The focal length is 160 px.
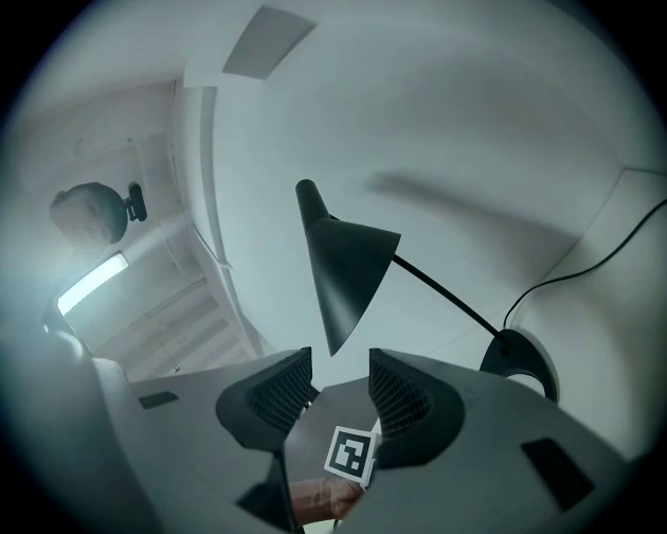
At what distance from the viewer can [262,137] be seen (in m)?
0.392

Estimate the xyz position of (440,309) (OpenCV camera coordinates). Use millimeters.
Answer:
(250, 100, 321)

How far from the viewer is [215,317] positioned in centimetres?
316.2

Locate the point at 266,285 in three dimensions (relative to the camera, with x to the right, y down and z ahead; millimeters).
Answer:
(-381, 104, 862)

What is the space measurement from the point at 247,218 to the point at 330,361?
0.870 metres

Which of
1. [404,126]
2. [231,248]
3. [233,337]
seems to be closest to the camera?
[404,126]

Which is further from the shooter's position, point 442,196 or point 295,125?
point 295,125

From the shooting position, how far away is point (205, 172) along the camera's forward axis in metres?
0.670

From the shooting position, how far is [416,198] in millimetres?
256

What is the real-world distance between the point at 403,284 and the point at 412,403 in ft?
1.065

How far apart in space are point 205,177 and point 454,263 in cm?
115.1

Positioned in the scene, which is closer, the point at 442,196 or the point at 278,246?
the point at 442,196

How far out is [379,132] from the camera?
9.20 inches

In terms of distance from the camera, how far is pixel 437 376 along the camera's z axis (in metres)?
0.057

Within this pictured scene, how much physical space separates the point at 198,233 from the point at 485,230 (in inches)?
75.27

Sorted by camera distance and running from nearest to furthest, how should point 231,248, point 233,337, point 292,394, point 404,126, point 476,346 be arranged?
point 292,394
point 404,126
point 476,346
point 231,248
point 233,337

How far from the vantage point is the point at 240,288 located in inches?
50.51

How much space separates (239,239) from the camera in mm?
815

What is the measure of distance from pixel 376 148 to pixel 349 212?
0.144 metres

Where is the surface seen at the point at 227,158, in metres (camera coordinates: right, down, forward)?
(-0.473, -0.479, 0.554)

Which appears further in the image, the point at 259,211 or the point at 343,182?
the point at 259,211

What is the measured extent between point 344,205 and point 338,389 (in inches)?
39.33

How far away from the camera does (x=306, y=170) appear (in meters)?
0.364
